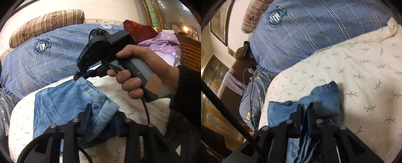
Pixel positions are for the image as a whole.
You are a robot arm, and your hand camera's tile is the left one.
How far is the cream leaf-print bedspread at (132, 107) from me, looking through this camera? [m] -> 0.20 m from the camera.
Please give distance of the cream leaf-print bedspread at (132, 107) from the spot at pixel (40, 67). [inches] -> Approximately 26 in.
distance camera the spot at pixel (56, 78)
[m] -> Approximately 0.50 m.
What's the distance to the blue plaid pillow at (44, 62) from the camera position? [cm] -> About 47 cm from the camera.
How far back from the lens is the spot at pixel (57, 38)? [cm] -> I'd say 49 cm.
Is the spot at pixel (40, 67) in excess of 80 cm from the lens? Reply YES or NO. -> NO
